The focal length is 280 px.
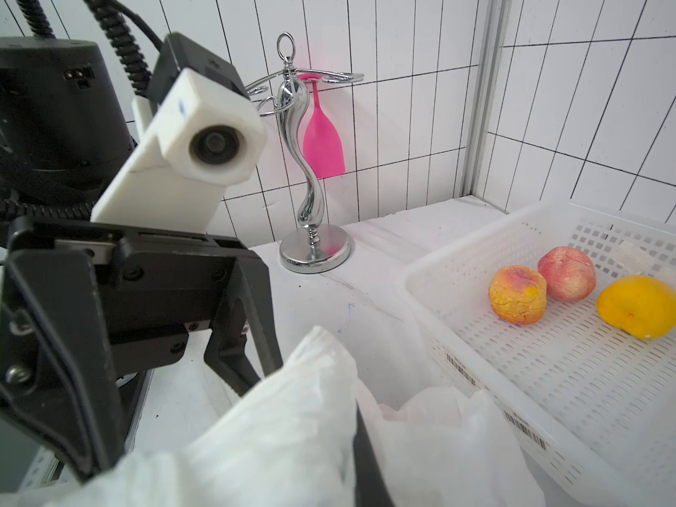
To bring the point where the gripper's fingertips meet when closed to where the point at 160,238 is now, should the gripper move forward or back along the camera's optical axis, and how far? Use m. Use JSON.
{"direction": "forward", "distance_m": 0.046}

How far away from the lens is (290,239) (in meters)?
0.628

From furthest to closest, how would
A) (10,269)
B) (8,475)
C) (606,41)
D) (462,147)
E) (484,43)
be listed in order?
(462,147) > (484,43) > (606,41) > (8,475) > (10,269)

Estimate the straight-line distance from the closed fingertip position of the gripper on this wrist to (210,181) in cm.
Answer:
9.9

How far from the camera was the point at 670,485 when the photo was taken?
251 mm

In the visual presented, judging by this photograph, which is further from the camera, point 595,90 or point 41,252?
point 595,90

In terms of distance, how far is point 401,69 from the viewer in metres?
0.599

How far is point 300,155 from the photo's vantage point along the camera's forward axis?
0.509 metres

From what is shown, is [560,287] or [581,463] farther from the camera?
[560,287]

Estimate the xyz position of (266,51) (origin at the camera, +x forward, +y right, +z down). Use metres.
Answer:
(0.523, -0.132, -0.348)

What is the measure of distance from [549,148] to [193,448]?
70.0 cm

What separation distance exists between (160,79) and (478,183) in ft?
2.574

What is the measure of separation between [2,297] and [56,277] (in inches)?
0.75

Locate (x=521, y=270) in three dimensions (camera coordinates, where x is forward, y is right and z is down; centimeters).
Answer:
(38.5, 24.9, 2.1)

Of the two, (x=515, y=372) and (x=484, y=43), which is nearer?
(x=515, y=372)

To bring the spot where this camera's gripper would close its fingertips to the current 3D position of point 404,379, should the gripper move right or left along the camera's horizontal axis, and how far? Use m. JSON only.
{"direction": "right", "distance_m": 0.082}

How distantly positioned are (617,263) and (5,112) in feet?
2.019

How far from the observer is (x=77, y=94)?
0.467 ft

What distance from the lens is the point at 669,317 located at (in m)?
0.329

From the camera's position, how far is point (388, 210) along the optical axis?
75.6cm

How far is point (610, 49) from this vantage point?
429mm

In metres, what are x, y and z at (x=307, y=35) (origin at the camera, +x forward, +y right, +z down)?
(0.527, -0.057, -0.378)

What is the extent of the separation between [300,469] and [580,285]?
0.471 meters

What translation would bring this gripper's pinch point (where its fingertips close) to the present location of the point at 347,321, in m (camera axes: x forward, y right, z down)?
(0.348, 0.014, 0.048)

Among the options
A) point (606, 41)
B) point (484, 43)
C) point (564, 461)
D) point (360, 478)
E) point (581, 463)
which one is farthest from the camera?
point (484, 43)

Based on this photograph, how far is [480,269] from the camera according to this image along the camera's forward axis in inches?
16.23

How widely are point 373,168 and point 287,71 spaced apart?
301mm
